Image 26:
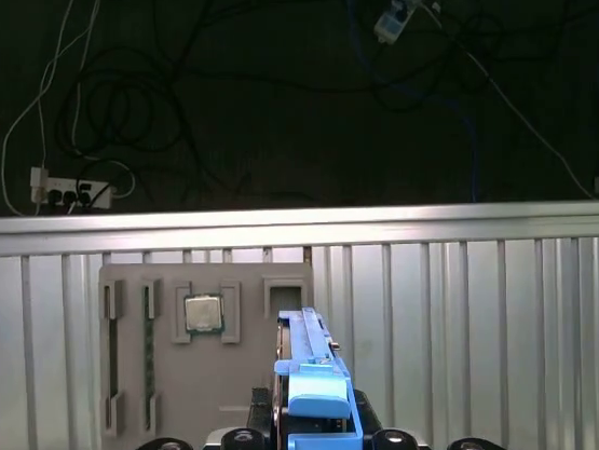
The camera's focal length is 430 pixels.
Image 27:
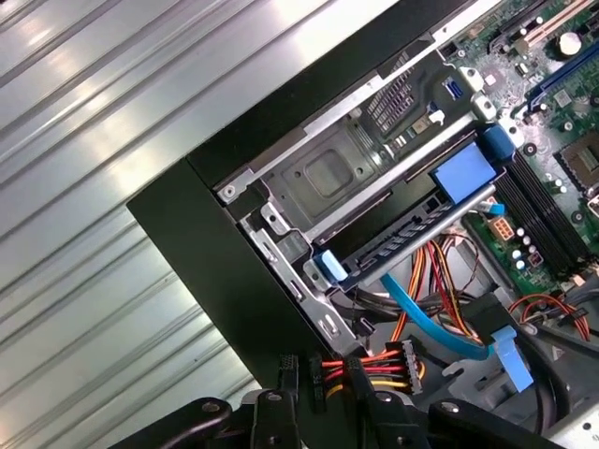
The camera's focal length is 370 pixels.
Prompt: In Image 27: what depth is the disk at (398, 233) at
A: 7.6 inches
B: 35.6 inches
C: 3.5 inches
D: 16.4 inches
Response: A

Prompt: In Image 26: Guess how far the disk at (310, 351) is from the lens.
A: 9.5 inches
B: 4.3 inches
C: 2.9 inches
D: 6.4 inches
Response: D

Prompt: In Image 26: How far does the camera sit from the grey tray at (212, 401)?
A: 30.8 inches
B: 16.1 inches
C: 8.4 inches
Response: B

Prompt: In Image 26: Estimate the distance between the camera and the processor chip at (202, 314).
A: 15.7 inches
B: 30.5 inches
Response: A

